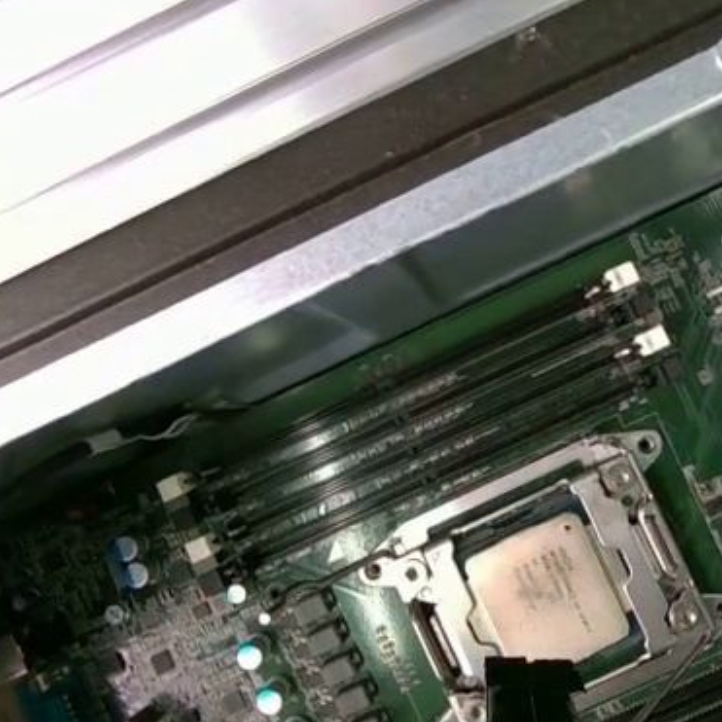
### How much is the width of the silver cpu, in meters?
For the silver cpu, the width is 0.040 m.

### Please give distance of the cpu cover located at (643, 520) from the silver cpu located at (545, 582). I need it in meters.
The Euclidean distance from the cpu cover to the silver cpu measures 0.035 m.

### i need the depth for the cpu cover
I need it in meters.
The distance from the camera to the cpu cover is 0.232 m.

